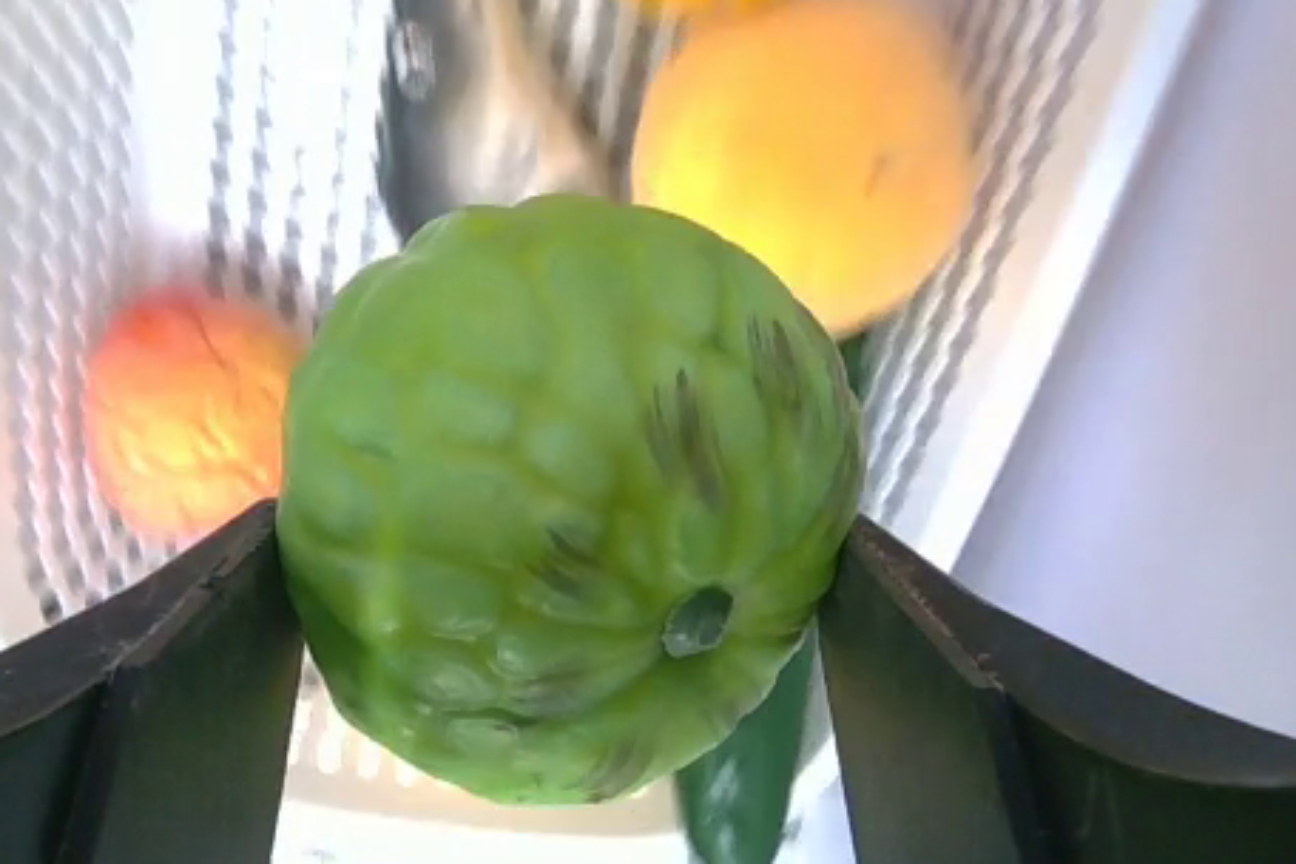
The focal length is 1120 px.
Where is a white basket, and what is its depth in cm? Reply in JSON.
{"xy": [135, 29], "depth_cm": 28.7}
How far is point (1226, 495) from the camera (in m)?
0.200
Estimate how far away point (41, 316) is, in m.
0.273
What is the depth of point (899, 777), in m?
0.107
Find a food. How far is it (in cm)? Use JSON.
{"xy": [575, 470], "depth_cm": 11.0}
